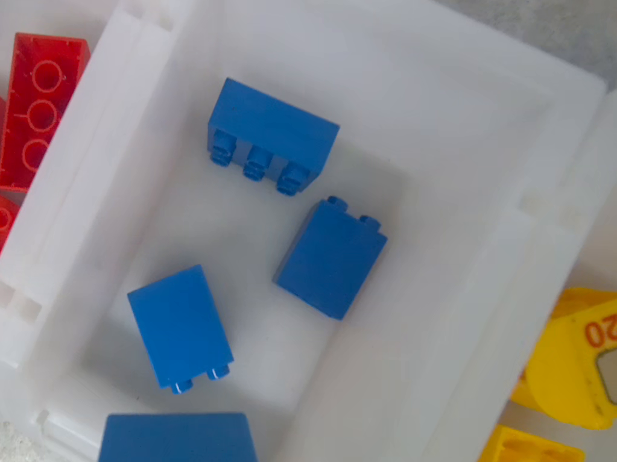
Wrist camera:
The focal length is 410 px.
Need to know if the point at (92,131) is further from the camera than the point at (318,124).
Answer: no
Tell me the distance from the camera to the point at (322,410).
Answer: 6 inches, roughly.
What is the range offset of the point at (41,437) behind the point at (142,423)?
Answer: Approximately 2 inches.
how much deeper in the frame is the point at (168,288) than the point at (50,226)
Answer: Just about 2 inches.
